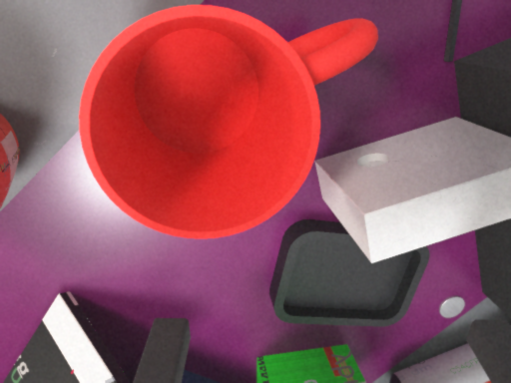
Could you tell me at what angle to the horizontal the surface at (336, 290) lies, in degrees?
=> 0
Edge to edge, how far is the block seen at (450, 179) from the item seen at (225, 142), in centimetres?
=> 3
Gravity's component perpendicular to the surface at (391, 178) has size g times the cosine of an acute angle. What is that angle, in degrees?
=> 90
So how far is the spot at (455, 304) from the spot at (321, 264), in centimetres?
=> 11
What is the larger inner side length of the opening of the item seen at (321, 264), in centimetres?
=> 8
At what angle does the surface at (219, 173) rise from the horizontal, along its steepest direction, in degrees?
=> 85
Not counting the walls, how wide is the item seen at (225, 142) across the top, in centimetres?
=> 7
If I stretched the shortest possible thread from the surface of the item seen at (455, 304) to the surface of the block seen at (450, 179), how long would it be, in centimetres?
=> 10
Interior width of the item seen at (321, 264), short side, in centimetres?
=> 5
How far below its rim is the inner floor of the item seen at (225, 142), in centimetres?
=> 7
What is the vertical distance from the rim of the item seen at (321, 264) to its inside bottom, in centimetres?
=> 1
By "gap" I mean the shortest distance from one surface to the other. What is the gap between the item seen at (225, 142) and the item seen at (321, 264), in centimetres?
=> 6
